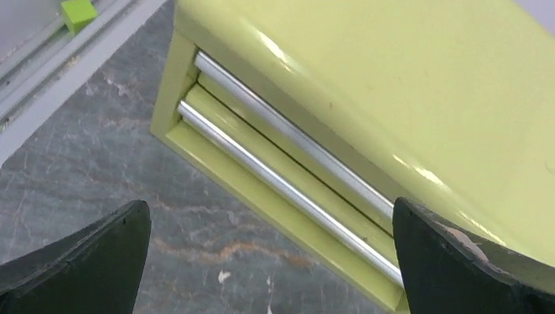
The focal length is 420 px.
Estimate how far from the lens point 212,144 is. roughly 34.2 centimeters
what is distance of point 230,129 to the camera roughly 29.8 centimeters
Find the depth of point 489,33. roughly 24.5 centimeters
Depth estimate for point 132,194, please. roughly 33.1 centimeters
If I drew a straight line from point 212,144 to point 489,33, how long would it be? roughly 21.1 centimeters
